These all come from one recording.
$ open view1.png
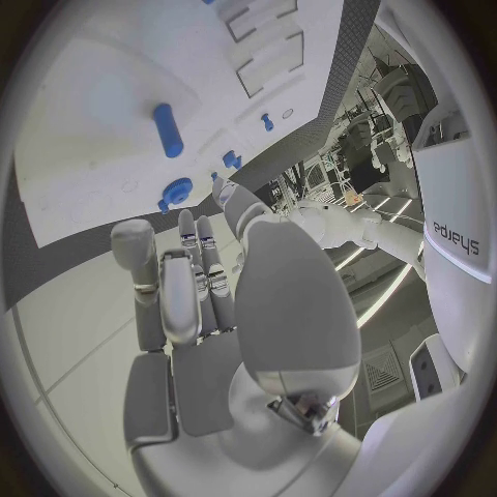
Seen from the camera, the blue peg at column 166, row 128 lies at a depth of 0.087 meters.
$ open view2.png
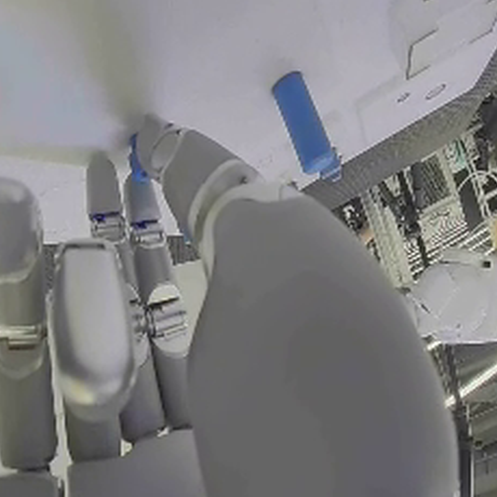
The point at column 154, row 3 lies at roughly 0.081 meters from the camera.
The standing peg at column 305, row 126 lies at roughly 0.126 meters from the camera.
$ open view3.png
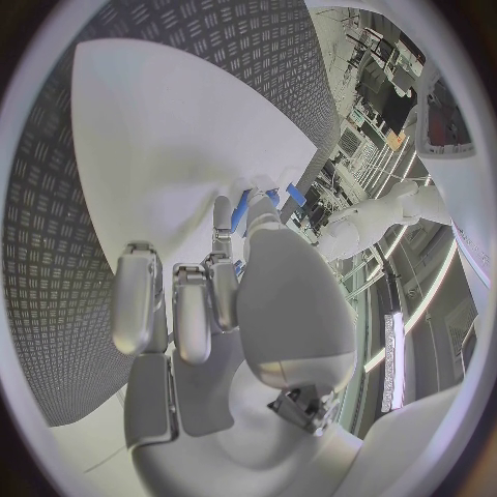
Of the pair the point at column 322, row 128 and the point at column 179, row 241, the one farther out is the point at column 322, row 128.
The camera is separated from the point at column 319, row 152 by 0.320 meters.
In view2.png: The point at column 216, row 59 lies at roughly 0.118 meters from the camera.
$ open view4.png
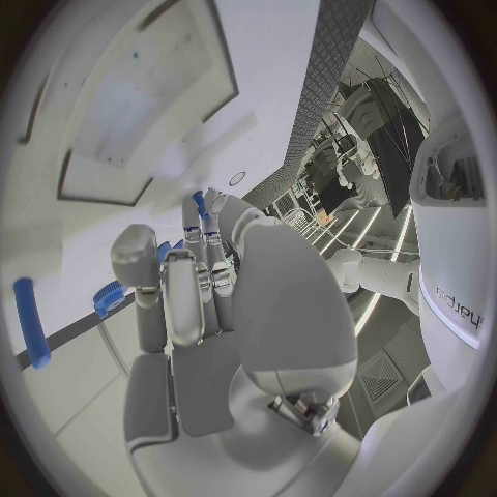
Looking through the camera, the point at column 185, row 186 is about 0.106 meters away.
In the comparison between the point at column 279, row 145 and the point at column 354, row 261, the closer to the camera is the point at column 279, row 145.
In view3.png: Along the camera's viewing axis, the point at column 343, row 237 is 0.329 meters out.
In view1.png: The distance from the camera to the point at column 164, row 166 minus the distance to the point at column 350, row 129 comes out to -1.068 meters.
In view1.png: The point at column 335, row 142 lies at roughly 2.067 meters from the camera.
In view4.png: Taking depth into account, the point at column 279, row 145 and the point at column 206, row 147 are 0.110 meters apart.
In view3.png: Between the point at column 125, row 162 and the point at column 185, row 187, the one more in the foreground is the point at column 125, row 162.
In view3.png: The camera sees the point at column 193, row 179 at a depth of 0.088 meters.
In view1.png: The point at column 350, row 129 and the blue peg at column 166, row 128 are 2.180 meters apart.
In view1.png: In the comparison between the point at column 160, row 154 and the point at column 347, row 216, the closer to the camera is the point at column 160, row 154.
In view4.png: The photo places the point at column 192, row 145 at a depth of 0.074 meters.
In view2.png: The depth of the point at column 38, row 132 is 0.103 meters.
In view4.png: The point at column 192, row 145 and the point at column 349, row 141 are 2.520 meters apart.
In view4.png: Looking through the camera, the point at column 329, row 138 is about 1.345 meters away.
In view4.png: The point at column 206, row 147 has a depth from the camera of 0.083 meters.
